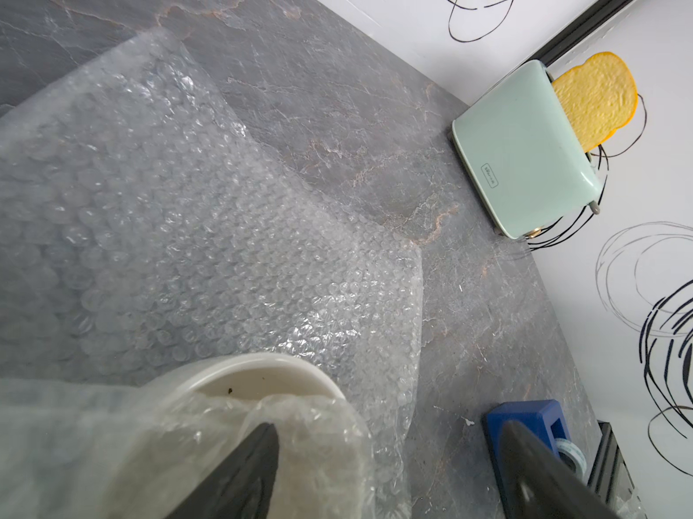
Query: Alignment to the bubble wrap at (186, 237), two components please: lateral and vertical. (Unit: centimeters) Use a full sentence.
Result: In its own frame, the gripper should go toward the bubble wrap at (186, 237) by 12.1 centimetres left and 2.1 centimetres up.
Query: How far ahead, along the approach direction, is the bubble wrap at (186, 237) from the gripper fingers? (Unit: centimeters) Use a full sentence.
Result: Moving straight along its axis, the tool tip reaches the level of the bubble wrap at (186, 237) after 10.5 centimetres.
